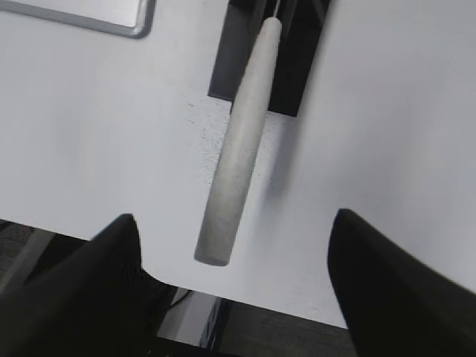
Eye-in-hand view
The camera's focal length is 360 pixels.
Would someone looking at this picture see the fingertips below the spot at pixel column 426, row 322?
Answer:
no
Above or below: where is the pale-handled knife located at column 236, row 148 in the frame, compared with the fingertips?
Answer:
above
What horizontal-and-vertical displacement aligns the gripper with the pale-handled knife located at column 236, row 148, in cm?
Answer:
right 0.1 centimetres, up 0.8 centimetres
